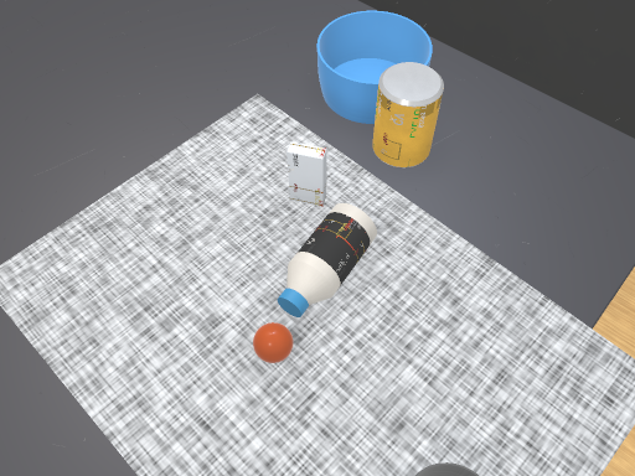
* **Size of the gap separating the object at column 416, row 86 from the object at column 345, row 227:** 11.6 cm
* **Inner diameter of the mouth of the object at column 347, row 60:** 14.3 cm
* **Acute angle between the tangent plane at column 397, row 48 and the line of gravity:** 7 degrees
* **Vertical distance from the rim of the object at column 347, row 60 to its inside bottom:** 7.2 cm
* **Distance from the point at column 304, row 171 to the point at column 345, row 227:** 8.8 cm
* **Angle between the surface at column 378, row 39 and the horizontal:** 85 degrees
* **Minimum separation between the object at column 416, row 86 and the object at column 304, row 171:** 8.9 cm
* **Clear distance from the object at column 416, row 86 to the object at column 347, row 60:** 0.5 cm
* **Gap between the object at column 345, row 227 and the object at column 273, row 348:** 1.7 cm
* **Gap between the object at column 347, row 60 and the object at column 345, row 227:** 16.9 cm
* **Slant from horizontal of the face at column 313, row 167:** 90 degrees
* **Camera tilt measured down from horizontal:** 55 degrees
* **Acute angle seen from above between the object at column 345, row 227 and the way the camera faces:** 34 degrees
